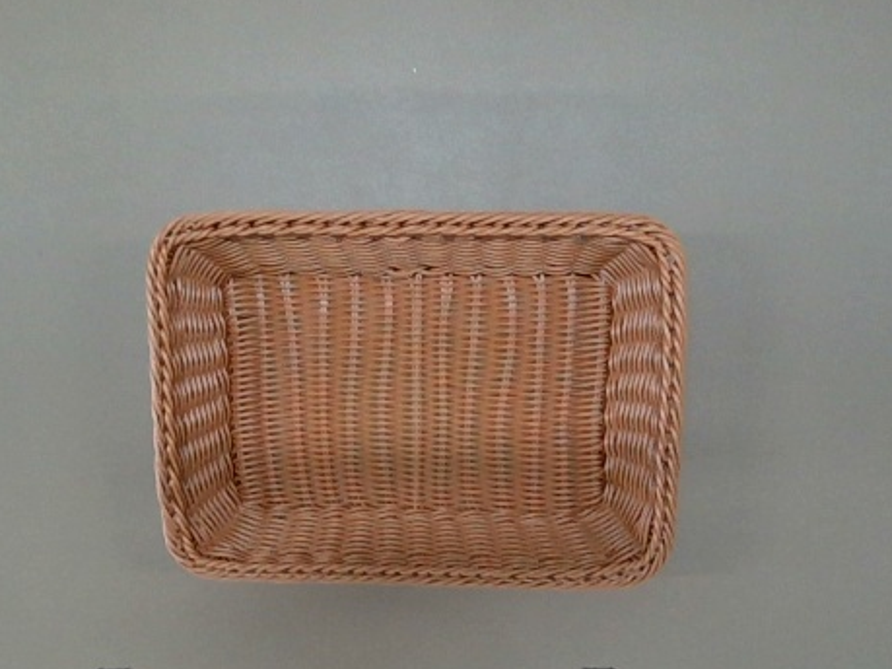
Q1. How long does the brown basket measure from end to end? I need it in mm. Leave out the unit.
A1. 344

Q2. Let me know whether the brown basket exceeds 120 mm in width. Return a boolean.
A2. true

Q3. From where this photo was taken, how far away is the brown basket? I need it in mm. Leave out the unit.
A3. 549

